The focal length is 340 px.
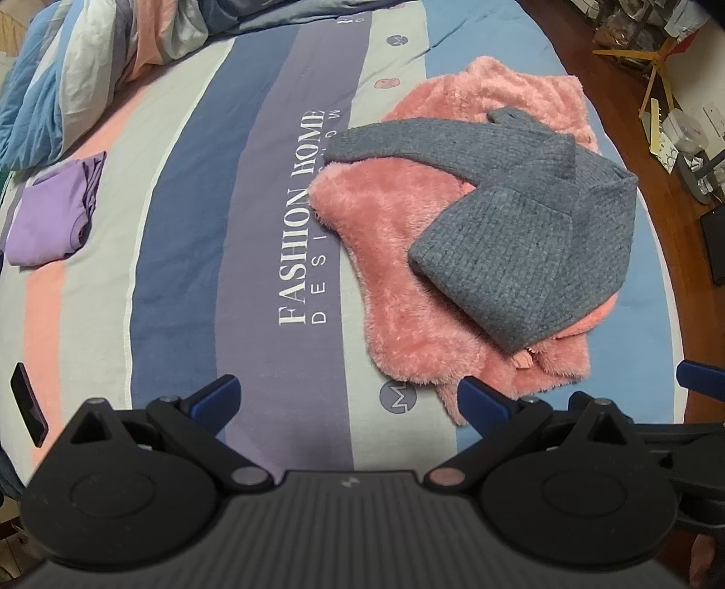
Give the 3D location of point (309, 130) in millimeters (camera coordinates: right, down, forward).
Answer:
(-58, -240, 445)

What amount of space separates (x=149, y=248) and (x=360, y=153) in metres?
0.33

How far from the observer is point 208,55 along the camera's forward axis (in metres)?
0.54

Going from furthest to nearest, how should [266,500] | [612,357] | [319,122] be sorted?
[319,122]
[612,357]
[266,500]

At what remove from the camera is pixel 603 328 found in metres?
0.35

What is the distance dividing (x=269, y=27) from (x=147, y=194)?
44.9 centimetres

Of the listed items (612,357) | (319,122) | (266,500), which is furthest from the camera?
(319,122)

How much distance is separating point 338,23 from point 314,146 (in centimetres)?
35.4

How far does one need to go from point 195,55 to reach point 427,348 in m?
0.75

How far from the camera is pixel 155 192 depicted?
1.486 feet

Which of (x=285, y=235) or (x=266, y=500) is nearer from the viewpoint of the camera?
(x=266, y=500)

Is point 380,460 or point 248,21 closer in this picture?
point 380,460

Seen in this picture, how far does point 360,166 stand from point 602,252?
0.30m

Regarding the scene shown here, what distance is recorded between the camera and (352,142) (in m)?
0.41

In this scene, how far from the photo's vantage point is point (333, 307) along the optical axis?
37.8cm

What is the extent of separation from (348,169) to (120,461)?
366mm

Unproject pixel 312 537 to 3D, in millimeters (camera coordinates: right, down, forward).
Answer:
(-6, 40, 45)

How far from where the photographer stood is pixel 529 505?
4.7cm

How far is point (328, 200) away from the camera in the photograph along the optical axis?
364mm

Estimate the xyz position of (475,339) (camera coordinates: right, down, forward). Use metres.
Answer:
(0.124, 0.042, 0.315)

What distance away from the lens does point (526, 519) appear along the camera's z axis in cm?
4.4

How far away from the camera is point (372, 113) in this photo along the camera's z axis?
1.435 feet
